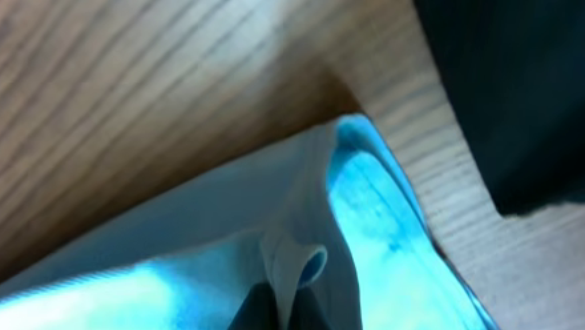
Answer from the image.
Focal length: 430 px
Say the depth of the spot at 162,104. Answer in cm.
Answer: about 19.1 cm
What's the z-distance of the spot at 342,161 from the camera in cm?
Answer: about 18.9 cm
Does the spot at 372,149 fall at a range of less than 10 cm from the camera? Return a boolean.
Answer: false
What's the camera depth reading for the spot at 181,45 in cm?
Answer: about 17.8 cm
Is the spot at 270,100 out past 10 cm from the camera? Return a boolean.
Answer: true
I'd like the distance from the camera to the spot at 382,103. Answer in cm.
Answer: about 18.3 cm
